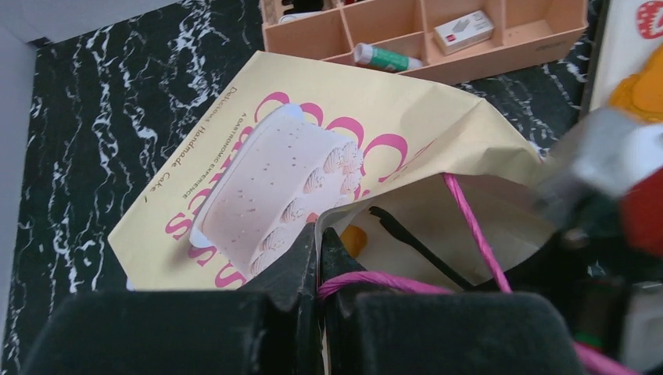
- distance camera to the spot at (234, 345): 35 millimeters
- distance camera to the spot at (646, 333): 108 millimeters
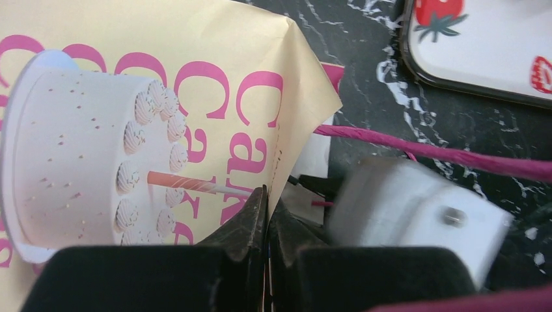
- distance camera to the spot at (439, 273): 34 millimeters
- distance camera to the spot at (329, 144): 277 millimeters
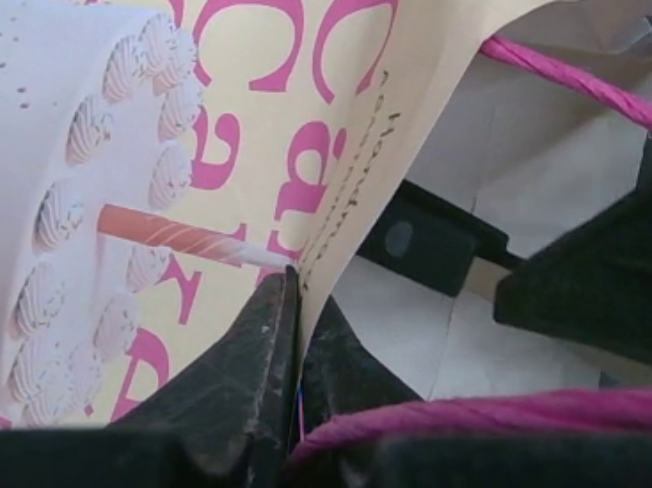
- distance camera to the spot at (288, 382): 100 millimeters
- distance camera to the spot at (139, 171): 152 millimeters
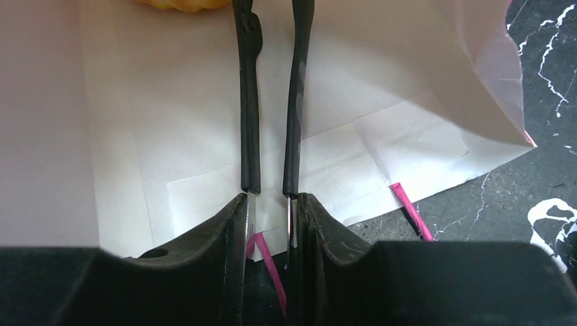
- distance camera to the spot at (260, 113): 173 millimeters
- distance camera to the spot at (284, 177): 155 millimeters
